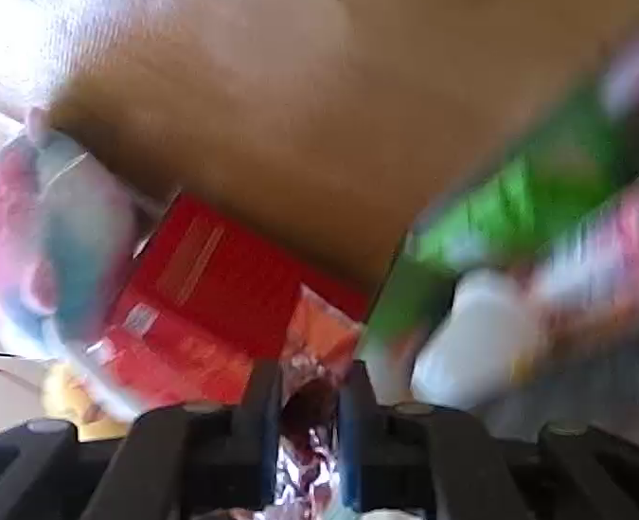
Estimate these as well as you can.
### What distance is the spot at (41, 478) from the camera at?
Approximately 73 mm.

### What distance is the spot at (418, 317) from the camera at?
Approximately 301 mm.

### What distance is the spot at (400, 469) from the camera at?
Approximately 92 mm.

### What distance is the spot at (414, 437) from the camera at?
Approximately 97 mm.

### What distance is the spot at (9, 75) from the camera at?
Approximately 478 mm.

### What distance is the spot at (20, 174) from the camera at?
Approximately 446 mm.

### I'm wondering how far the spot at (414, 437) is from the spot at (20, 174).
Approximately 418 mm.

